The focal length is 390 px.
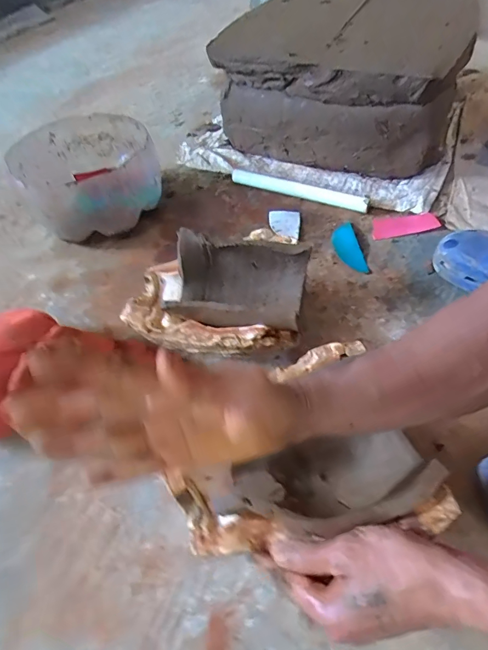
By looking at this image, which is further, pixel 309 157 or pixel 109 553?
pixel 309 157

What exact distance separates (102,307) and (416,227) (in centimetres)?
51.8

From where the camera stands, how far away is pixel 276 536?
0.326m

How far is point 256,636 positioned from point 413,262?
1.687 ft

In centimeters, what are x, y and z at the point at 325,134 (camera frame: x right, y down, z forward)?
(14.6, -34.2, 69.6)

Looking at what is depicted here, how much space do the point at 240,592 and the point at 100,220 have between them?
55.4 centimetres

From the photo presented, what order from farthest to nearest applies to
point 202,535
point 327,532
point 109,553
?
point 109,553, point 202,535, point 327,532

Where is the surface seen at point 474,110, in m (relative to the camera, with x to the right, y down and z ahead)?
(0.489, -0.454, 0.824)

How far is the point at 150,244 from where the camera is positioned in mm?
666

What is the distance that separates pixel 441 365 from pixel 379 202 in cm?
47.2

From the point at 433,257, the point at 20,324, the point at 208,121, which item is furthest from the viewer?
the point at 208,121

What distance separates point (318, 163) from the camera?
749mm

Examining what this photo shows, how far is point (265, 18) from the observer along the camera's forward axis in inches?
29.43

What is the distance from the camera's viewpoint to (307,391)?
28.0 cm

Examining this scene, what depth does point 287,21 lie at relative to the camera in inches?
29.84

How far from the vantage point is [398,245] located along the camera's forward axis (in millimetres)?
620

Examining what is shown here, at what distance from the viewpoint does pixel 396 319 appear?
0.536 meters

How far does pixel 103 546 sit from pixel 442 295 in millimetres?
525

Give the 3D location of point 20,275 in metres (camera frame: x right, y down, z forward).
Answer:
(-0.375, -0.083, 0.652)

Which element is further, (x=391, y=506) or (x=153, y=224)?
(x=153, y=224)

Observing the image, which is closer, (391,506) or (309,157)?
(391,506)

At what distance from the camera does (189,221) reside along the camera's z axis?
0.692m

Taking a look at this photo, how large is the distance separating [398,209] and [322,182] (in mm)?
151
